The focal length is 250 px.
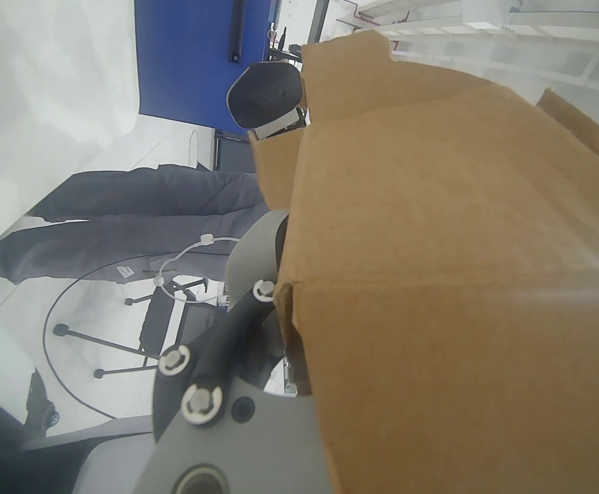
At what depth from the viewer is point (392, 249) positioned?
2.75 inches

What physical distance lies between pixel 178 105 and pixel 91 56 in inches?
9.68

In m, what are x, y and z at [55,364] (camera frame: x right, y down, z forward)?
(-1.203, 0.583, 1.179)

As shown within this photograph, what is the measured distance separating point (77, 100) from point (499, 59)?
684.5cm

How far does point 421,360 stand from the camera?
0.186 feet

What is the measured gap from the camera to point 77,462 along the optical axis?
36.3cm

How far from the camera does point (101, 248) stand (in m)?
0.72

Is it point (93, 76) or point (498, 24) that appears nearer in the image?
point (93, 76)

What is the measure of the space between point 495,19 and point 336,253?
696.3 centimetres

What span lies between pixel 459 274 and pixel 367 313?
0.088ft

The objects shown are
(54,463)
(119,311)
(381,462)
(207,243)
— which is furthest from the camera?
(119,311)

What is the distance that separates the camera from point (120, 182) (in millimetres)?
874

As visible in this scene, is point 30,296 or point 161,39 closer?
point 161,39

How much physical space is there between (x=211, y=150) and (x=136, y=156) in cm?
272.9

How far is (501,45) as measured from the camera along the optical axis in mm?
4397

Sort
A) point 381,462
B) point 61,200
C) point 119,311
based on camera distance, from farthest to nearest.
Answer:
point 119,311
point 61,200
point 381,462

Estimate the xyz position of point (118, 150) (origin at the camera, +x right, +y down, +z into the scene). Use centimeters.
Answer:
(-116.8, -61.7, 155.1)

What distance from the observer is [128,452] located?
0.33 m

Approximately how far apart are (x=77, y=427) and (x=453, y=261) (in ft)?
6.66

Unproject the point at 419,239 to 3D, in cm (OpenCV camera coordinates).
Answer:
(3.4, -0.2, 7.2)

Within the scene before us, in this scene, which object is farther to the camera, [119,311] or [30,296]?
[119,311]

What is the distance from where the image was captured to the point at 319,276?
66mm

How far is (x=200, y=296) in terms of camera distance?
1.99 m
